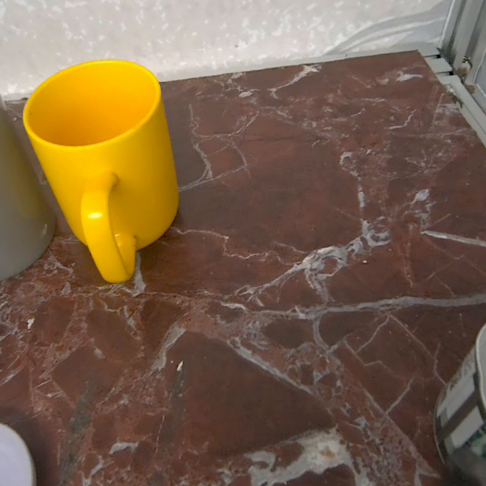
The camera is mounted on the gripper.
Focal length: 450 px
With the wrist camera held in place, toward which side should the yellow mug be moved to centre it horizontally in the image?
right
is a 100 mm opening between the fingers too small for the yellow mug? (Y/N)
N
